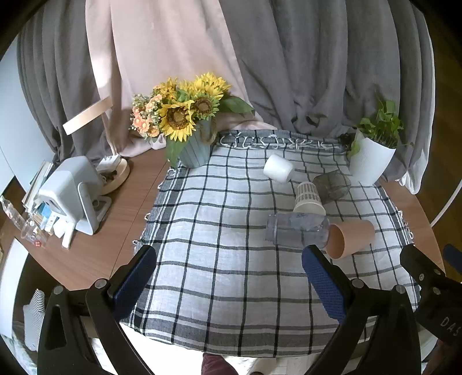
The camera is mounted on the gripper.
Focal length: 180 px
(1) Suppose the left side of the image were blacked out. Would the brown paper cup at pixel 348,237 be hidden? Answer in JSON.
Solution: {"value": "no"}
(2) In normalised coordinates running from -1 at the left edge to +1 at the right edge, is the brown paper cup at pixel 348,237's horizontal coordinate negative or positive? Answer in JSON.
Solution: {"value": "positive"}
